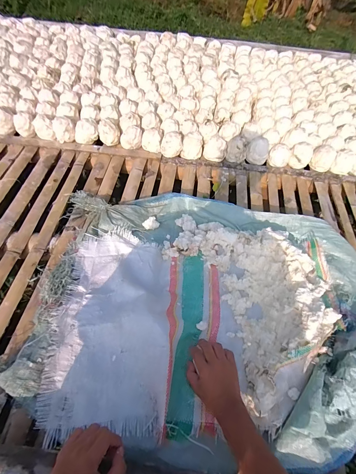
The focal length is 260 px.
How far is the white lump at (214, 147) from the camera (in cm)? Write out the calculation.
Edge pixels: (216, 135), (216, 162)
True span ≈ 10.9 cm
Span in pixels = 162 - 135 = 27 px
Distance = focal length * true span / span in pixels = 260 * 10.9 / 27 = 105.0 cm
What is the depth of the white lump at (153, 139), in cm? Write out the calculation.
Edge pixels: (152, 128), (152, 152)
True span ≈ 9.7 cm
Span in pixels = 152 - 128 = 24 px
Distance = focal length * true span / span in pixels = 260 * 9.7 / 24 = 105.1 cm
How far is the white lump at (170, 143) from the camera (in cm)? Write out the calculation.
Edge pixels: (171, 131), (171, 157)
True span ≈ 10.2 cm
Span in pixels = 157 - 131 = 26 px
Distance = focal length * true span / span in pixels = 260 * 10.2 / 26 = 102.0 cm
